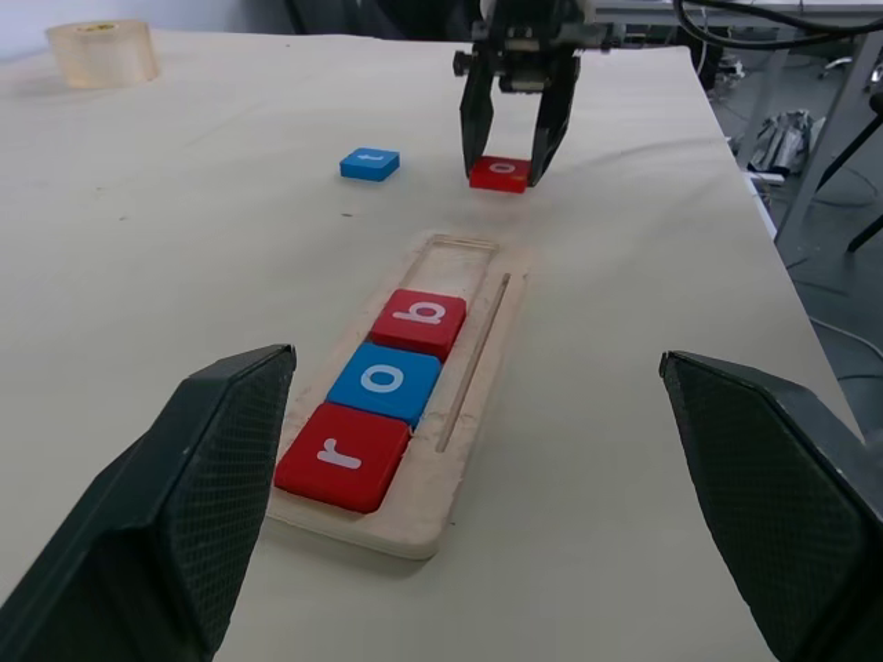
**Question:** For a two-finger grasp, how wide is the blue block @ (x=388, y=382)? Don't use digits.
**Answer:** three centimetres

